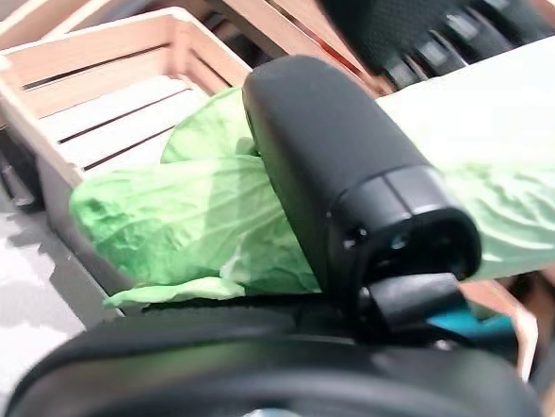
**I want the one farther from the camera, point column 136, row 221 or point column 523, row 37. Reply in plain English.**
point column 523, row 37

**Is point column 504, row 0 farther from the camera than point column 104, row 234?**
yes

**Distance of point column 450, row 58 from the lens? Reply in plain English.**
I'd say 16.5 cm.

**Is it point column 470, row 8 or point column 137, row 254 that's closer to the camera? Reply in plain English.**
Point column 137, row 254 is closer to the camera.

